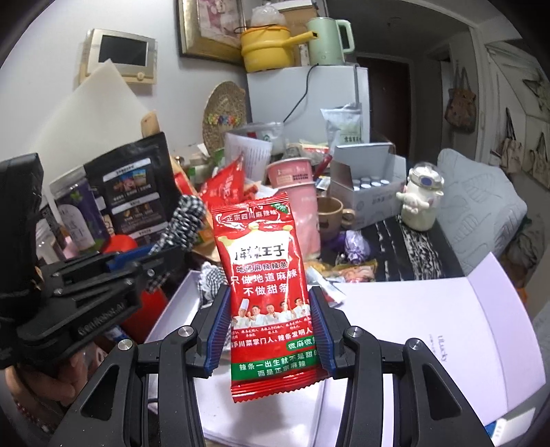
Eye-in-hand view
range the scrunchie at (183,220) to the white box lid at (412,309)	269 mm
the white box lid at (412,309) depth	203 mm
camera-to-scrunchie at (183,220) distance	169 mm
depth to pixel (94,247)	206 mm
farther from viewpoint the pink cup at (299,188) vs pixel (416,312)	the pink cup at (299,188)
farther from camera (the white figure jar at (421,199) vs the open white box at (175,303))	the white figure jar
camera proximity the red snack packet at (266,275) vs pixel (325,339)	pixel (325,339)
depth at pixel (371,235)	450 mm
